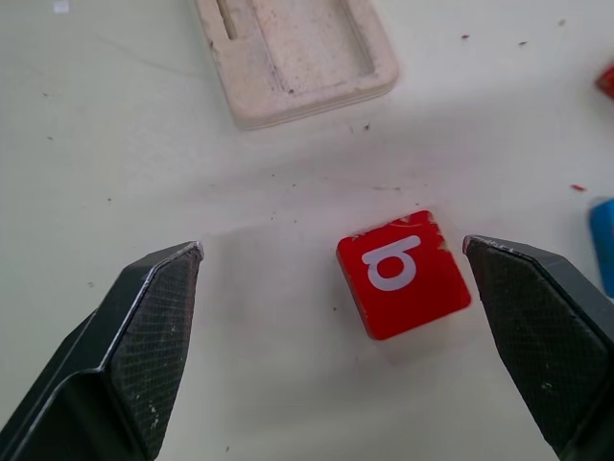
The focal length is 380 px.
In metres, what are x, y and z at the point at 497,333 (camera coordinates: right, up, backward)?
(0.045, -0.024, -0.087)

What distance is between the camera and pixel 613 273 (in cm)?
11.7

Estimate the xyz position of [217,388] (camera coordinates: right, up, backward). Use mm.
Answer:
(-24, -44, -105)

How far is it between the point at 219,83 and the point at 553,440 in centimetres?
13.3

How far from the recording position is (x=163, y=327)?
76mm

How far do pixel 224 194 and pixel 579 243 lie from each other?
0.380ft

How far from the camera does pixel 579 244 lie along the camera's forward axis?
12.1 centimetres

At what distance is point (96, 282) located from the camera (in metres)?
0.114

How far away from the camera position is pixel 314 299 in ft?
0.378

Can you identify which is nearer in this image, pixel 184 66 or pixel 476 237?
pixel 476 237

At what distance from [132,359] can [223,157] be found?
77 millimetres

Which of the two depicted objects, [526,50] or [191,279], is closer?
[191,279]

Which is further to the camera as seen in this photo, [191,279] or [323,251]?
[323,251]

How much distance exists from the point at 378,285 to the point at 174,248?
0.055 m

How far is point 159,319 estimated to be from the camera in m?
0.074

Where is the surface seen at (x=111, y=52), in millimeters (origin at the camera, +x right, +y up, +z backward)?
(-69, 64, -134)

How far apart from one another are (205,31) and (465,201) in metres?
0.107

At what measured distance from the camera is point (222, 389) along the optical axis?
105mm

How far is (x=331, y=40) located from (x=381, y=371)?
4.43 inches

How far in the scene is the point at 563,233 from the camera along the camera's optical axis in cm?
12.1

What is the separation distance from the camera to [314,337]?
0.112 meters
